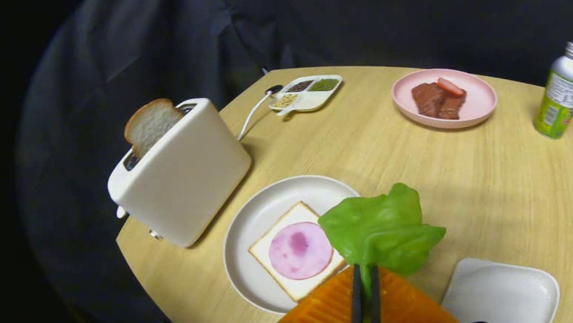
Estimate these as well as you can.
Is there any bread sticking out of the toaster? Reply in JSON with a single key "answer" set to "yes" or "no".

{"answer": "yes"}

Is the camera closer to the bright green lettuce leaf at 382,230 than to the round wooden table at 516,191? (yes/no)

Yes

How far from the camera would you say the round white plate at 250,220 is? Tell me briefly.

About 337 millimetres.

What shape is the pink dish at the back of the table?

The pink dish is round.

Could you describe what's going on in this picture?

A gripper is holding a green lettuce leaf near a plate where a slice of bread is topped with a round pink slice that looks like ham. Around it on a light wooden table are a toaster, a pink dish of reddish-brown food, a divided dish, an empty pale tray and a green can or bottle. The background is covered in dark fabric.

